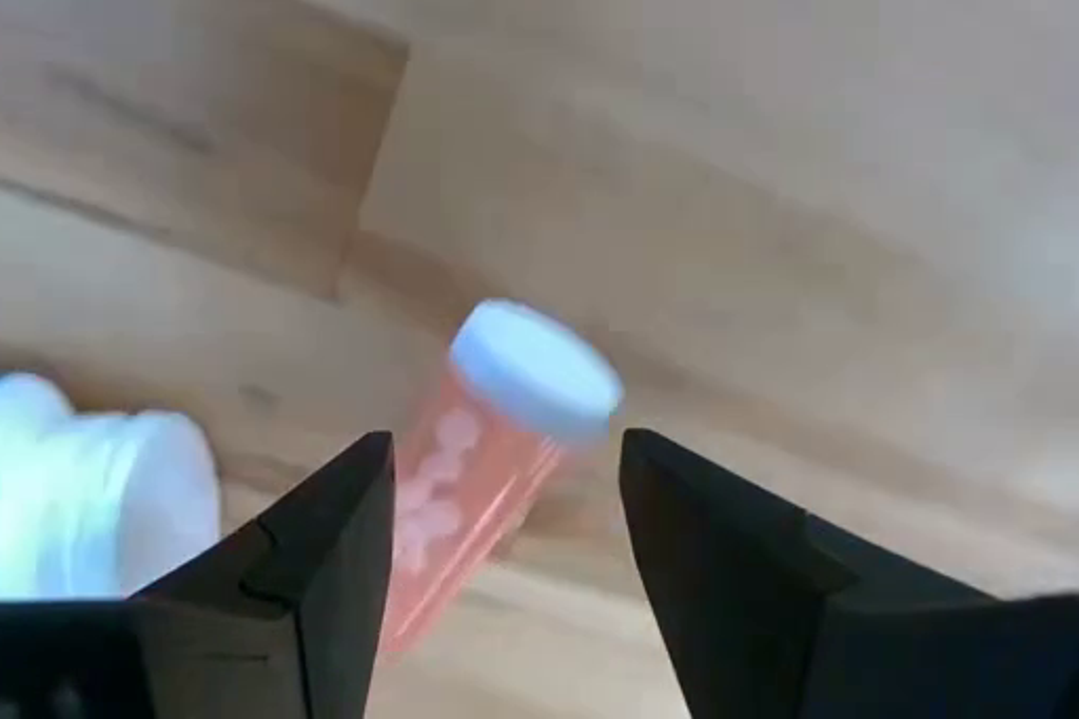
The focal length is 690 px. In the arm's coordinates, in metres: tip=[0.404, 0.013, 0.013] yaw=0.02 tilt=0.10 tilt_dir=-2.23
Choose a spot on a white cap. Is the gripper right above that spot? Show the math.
White cap: at (536, 365)
Spot straight below the gripper: (518, 407)
Error right in the picture ≈ 0.003 m
Error up in the picture ≈ 0.008 m
Picture right, in the arm's axes = (cos(yaw), sin(yaw)) = (cos(0.02), sin(0.02)) = (1.000, 0.020)
Picture up, in the arm's axes = (-sin(yaw), cos(yaw)) = (-0.020, 1.000)
Move = error right × picture right + error up × picture up = 0.003 × (1.000, 0.020) + 0.008 × (-0.020, 1.000) = (0.003, 0.008) m
Goal = tip + move = (0.404, 0.013) + (0.003, 0.008) = (0.407, 0.021) m
Distance to move = √(0.003² + 0.008²) = 0.009 m
Lined up (within 0.02 m)? 0.009 < 0.02, so yes
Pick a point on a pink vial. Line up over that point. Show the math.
Pink vial: at (473, 486)
Spot straight below the gripper: (518, 407)
Error right in the picture ≈ -0.008 m
Error up in the picture ≈ -0.017 m
Picture right, in the arm's axes = (cos(yaw), sin(yaw)) = (cos(0.02), sin(0.02)) = (1.000, 0.020)
Picture up, in the arm's axes = (-sin(yaw), cos(yaw)) = (-0.020, 1.000)
Move = error right × picture right + error up × picture up = -0.008 × (1.000, 0.020) + (-0.017) × (-0.020, 1.000) = (-0.008, -0.017) m
Goal = tip + move = (0.404, 0.013) + (-0.008, -0.017) = (0.396, -0.004) m
Distance to move = √((-0.008)² + (-0.017)²) = 0.019 m
Lined up to begin with (within 0.02 m)? 0.019 < 0.02, so yes
